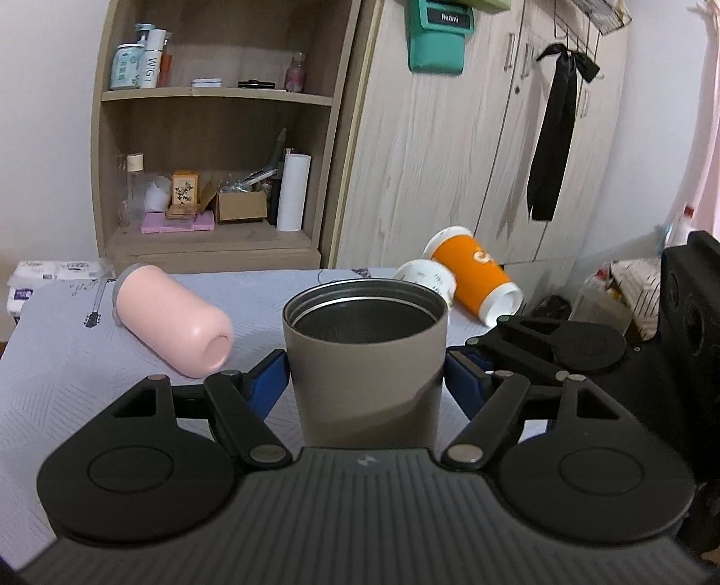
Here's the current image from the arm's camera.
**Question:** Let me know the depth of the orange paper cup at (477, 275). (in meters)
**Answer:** 0.397 meters

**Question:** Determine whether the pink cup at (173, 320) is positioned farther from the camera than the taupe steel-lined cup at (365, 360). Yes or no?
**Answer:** yes

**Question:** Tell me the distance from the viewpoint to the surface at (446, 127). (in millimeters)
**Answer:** 661 millimeters

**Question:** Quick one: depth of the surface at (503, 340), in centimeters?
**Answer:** 17.6 centimeters

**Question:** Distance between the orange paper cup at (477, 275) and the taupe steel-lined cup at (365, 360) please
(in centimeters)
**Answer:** 31.9 centimeters

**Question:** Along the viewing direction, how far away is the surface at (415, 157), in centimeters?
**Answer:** 66.8 centimeters

